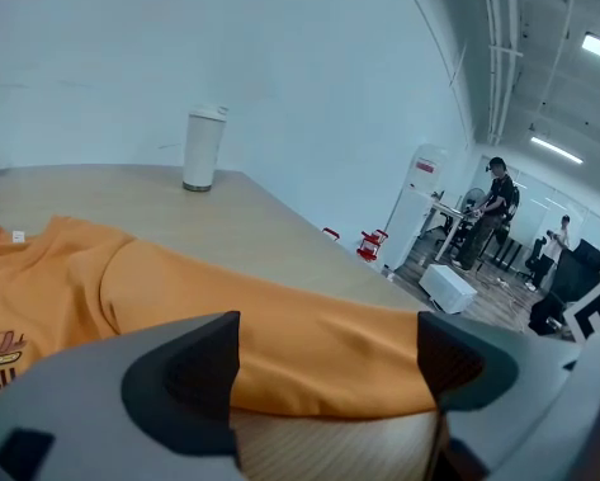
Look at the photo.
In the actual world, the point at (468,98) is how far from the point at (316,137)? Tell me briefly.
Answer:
Straight line: 291.7 cm.
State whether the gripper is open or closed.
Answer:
It is open.
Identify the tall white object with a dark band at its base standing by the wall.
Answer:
It is a white cup with a lid.
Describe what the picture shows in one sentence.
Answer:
A gripper is held over an orange garment lying on a light wooden table, with a white cup near the wall and people standing in a room in the background.
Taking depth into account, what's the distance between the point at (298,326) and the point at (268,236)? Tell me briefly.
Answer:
18.5 cm
